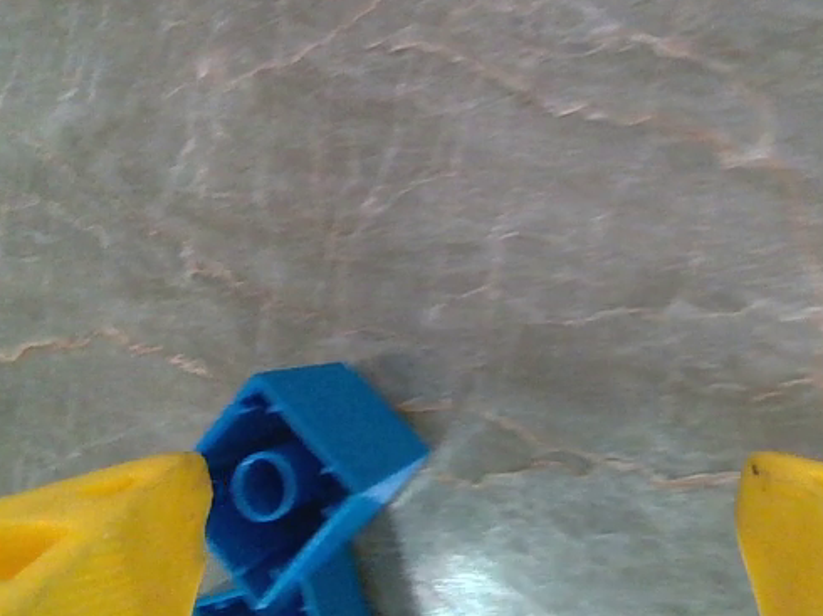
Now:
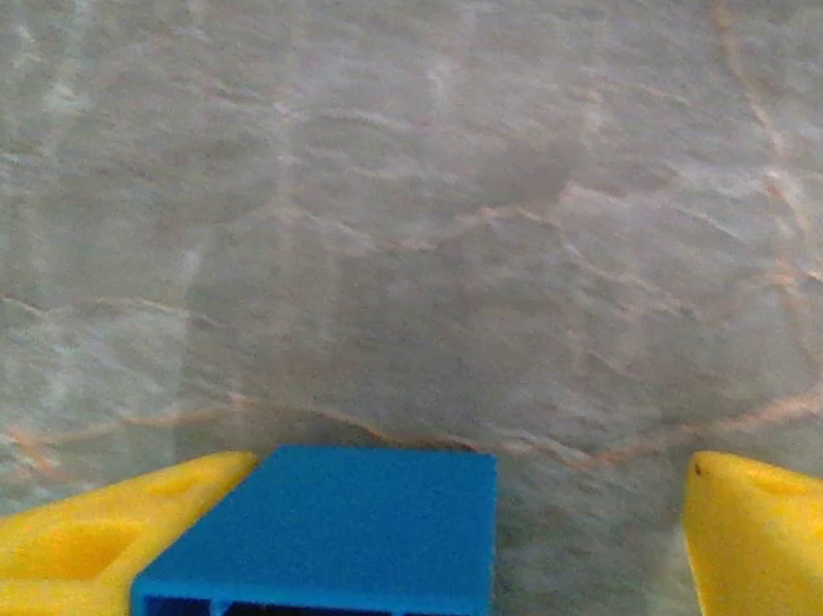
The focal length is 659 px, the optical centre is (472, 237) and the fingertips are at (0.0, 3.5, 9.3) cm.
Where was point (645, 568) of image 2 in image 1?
[699, 565]
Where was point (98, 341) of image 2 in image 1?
[368, 354]
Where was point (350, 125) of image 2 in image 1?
[539, 244]
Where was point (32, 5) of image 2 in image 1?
[362, 150]
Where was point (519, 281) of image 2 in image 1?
[636, 356]
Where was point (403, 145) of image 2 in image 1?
[571, 260]
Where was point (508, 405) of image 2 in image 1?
[617, 436]
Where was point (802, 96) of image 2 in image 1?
out of view
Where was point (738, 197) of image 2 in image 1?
[791, 323]
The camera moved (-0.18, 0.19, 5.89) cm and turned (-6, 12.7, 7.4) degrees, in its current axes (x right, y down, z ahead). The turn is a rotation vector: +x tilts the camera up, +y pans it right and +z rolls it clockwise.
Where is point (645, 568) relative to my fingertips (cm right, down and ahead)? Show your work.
In image 1: (699, 565)
Lens distortion: small
Without the rotation = (699, 565) rotated by (6, -12.7, -7.4) degrees = (571, 449)
Shift in y = 449 - 568 = -119 px
Pixels from centre = 449 - 237 = 212 px
Depth = (focal length * move down - pixels from centre * move ahead) / shift = (659 * 0.19 - 212 * 5.89) / (-119) = (125.21 - 1248.68) / (-119) = -1123.47 / (-119) = 9.4 cm
Right of the camera = (x - centre x) * depth / focal length = (645 - 472) * 9.4 / 659 = 2.5 cm
Down from the camera = (y - centre y) * depth / focal length = (568 - 237) * 9.4 / 659 = 4.7 cm
From the fingertips = (right, down, depth) - fingertips = (2.5, 4.7, 9.4) - (0.0, 3.5, 9.3) = (2.5, 1.2, 0.1) cm
Would closing now pinch that exact spot? maybe
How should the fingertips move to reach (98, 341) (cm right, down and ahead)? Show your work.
In image 1: (368, 354)
Lens distortion: small
Without the rotation = (368, 354) rotated by (6, -12.7, -7.4) degrees = (226, 311)
Shift in x = 226 - 98 = 128 px
Pixels from centre = 226 - 472 = -246 px
Depth = (focal length * move right - pixels from centre * move ahead) / shift = (659 * (-0.18) - (-246) * 5.89) / 128 = (-118.62 - (-1448.94)) / 128 = 1330.32 / 128 = 10.4 cm
Right of the camera = (x - centre x) * depth / focal length = (98 - 472) * 10.4 / 659 = -5.9 cm
Down from the camera = (y - centre y) * depth / focal length = (341 - 237) * 10.4 / 659 = 1.6 cm
From the fingertips = (right, down, depth) - fingertips = (-5.9, 1.6, 10.4) - (0.0, 3.5, 9.3) = (-5.9, -1.9, 1.1) cm
Would closing now pinch that exact spot? no
